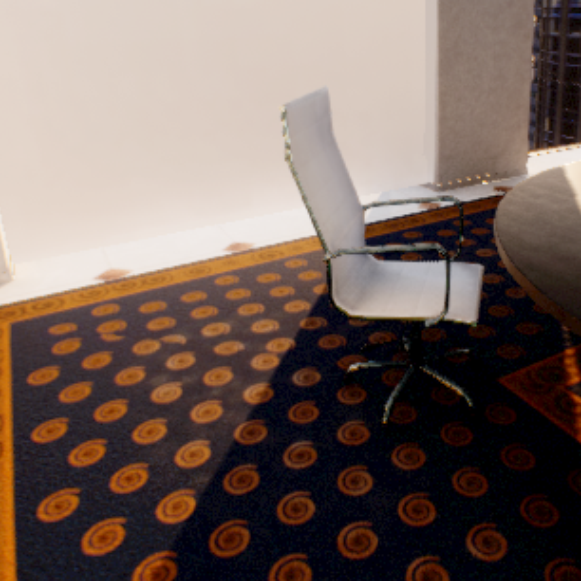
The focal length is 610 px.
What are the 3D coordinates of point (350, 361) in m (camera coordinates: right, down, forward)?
(0.28, 0.29, 2.73)

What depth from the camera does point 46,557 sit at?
2028 mm

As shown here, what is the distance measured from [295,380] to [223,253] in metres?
1.55

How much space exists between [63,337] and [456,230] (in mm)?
2386

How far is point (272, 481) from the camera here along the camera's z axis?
85.0 inches

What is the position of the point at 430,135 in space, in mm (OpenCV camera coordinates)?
(1143, -1267, 4705)

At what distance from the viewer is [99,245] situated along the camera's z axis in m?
4.31

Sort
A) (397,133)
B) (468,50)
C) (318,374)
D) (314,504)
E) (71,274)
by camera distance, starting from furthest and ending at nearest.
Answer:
1. (397,133)
2. (468,50)
3. (71,274)
4. (318,374)
5. (314,504)

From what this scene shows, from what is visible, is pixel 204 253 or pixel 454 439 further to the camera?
pixel 204 253

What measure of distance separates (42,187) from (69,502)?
6043cm

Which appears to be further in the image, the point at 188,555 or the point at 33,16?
the point at 33,16

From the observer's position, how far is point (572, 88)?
6954cm

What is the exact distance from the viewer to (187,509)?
2105 millimetres

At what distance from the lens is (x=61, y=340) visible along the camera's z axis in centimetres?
318

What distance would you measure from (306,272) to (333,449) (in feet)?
4.95

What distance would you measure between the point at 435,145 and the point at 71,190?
5866 centimetres

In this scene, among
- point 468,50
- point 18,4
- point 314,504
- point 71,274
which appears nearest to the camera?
point 314,504

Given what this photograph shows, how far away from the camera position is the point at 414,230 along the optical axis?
13.3 feet

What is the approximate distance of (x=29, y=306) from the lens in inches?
140

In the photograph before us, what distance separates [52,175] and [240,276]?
58888mm

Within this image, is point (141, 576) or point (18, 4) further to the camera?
point (18, 4)

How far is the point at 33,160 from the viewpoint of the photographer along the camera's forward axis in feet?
187

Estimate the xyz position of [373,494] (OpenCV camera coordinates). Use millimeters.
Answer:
(283, 631, 2039)
